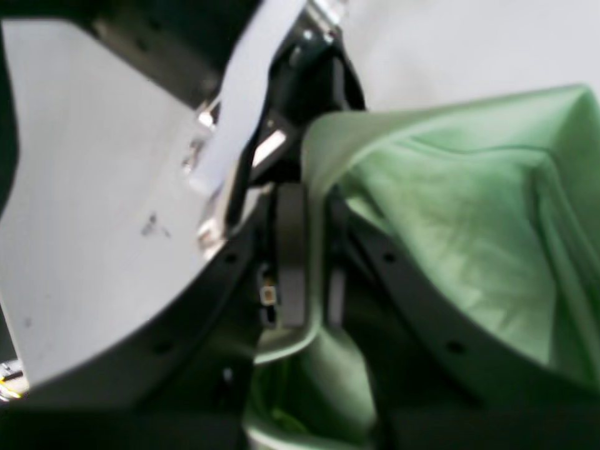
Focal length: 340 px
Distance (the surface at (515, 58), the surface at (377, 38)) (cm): 8.2
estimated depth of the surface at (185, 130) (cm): 20.3
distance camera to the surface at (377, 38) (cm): 20.2
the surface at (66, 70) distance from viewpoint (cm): 21.2
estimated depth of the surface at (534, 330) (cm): 16.6
